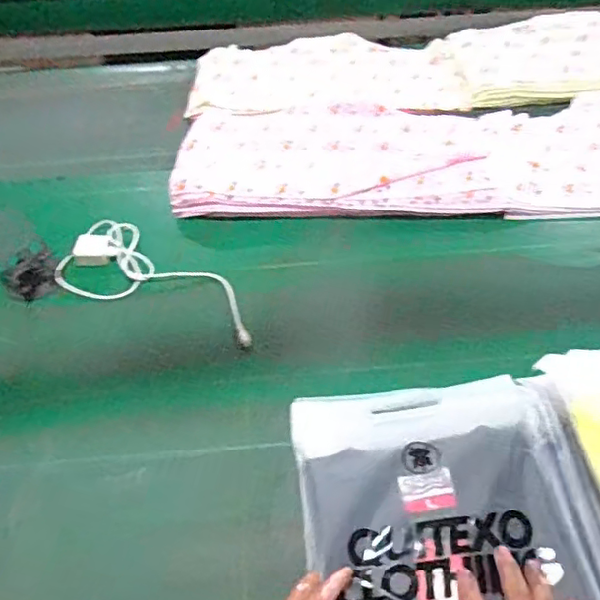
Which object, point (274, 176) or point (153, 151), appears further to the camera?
point (153, 151)

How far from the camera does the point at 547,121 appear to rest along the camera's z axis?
97.6 centimetres

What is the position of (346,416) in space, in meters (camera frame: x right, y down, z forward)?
(0.051, 0.126, 0.625)

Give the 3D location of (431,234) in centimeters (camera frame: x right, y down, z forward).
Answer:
(19.1, -9.5, 83.8)

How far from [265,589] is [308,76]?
93.9cm

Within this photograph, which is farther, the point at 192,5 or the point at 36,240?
the point at 192,5

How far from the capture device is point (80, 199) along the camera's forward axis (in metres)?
0.970

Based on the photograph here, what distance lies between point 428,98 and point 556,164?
283 mm

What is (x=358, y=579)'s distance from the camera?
0.505 meters

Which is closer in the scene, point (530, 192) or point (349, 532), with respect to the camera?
point (349, 532)

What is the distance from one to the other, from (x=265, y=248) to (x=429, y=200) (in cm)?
25.2

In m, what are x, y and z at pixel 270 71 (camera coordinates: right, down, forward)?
(-0.060, -0.457, 1.152)

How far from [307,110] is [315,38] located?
0.291 meters

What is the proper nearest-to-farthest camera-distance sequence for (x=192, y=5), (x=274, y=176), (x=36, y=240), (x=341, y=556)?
(x=341, y=556) < (x=36, y=240) < (x=274, y=176) < (x=192, y=5)

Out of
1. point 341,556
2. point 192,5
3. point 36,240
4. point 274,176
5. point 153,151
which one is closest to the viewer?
point 341,556

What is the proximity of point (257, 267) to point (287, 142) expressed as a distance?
230mm

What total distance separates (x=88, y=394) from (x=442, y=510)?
0.426 meters

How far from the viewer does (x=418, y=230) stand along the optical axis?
0.840 m

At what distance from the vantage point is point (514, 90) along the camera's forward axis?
1037 millimetres

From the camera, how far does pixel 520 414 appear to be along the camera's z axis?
23.24 inches

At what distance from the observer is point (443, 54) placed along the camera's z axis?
112.4cm

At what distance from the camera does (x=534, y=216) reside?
84.7 centimetres

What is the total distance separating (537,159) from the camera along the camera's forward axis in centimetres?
89.7
